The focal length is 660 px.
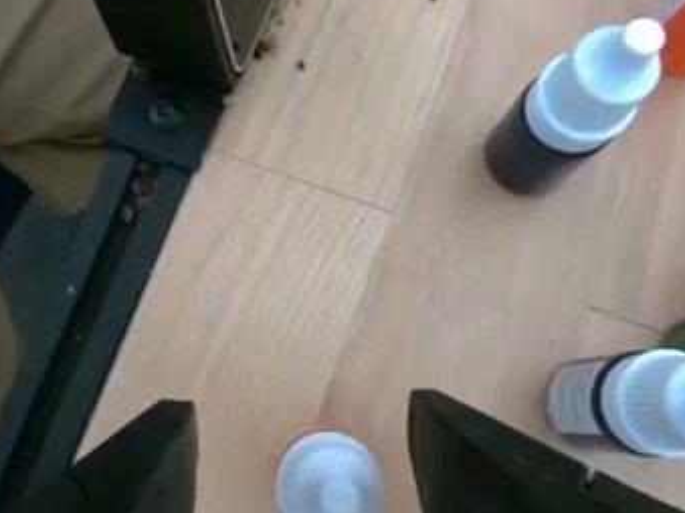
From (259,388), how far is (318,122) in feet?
0.204

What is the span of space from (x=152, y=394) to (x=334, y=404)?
3.9cm

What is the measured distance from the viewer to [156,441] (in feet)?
0.261

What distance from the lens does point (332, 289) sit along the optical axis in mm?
145

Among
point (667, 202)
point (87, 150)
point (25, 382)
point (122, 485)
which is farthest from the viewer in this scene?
point (87, 150)

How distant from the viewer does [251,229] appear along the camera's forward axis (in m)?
0.147

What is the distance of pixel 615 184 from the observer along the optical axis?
0.517 ft

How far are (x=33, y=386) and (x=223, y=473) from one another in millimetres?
46

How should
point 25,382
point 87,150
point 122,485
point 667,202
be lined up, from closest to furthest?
point 122,485, point 25,382, point 667,202, point 87,150

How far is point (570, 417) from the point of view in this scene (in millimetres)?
134

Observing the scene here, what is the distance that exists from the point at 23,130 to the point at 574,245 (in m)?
0.401

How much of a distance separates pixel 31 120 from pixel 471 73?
36.2cm

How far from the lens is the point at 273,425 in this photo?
0.137 meters

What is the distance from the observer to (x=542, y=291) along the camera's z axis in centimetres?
15.0

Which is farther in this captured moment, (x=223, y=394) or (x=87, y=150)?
(x=87, y=150)

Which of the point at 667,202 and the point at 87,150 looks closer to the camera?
the point at 667,202

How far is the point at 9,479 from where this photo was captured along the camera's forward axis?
130mm

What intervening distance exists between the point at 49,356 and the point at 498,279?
0.100 meters

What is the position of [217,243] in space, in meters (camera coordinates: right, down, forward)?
(-0.028, -0.003, 0.145)

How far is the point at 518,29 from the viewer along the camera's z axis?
164 mm

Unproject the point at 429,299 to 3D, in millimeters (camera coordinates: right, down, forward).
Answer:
(18, 10, 147)

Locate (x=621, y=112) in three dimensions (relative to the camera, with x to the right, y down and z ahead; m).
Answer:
(0.046, -0.024, 0.121)

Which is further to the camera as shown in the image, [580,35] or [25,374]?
[580,35]
